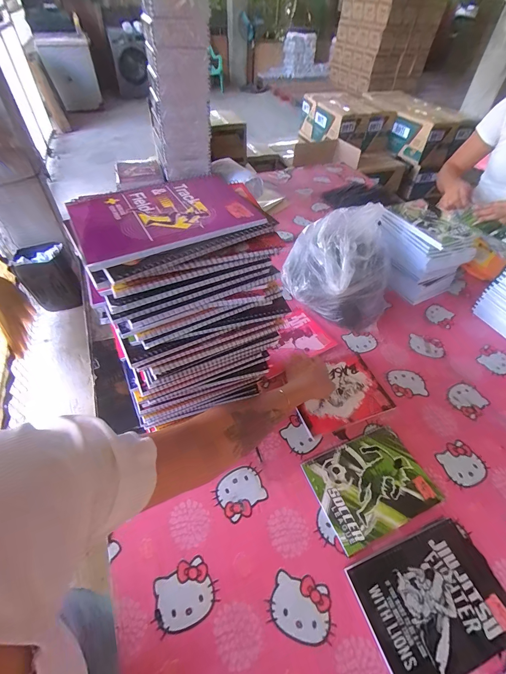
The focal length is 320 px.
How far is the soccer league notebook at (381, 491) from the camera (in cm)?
54.6
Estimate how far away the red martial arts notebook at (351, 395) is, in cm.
67.2
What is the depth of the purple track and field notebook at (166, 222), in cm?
37.9
